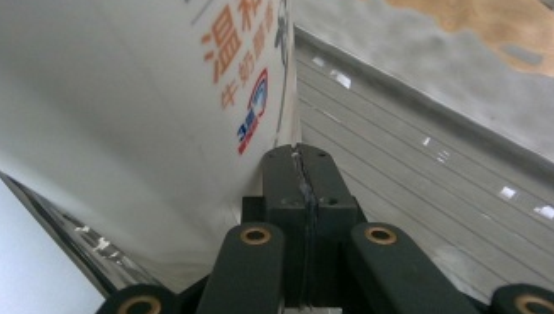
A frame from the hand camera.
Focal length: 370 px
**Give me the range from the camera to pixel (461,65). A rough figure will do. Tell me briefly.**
Pixel (461,65) lies at roughly 16 centimeters from the camera.

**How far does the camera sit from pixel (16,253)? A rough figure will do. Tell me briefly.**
Relative to the camera, pixel (16,253) sits at a depth of 17 centimeters.

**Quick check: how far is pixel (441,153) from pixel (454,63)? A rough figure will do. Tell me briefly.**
Straight-line distance, pixel (441,153) to pixel (454,63): 4 centimeters.

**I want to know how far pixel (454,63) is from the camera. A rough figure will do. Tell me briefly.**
Looking through the camera, pixel (454,63) is about 17 centimeters away.

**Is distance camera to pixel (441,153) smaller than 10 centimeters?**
no

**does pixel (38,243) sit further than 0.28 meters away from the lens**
no

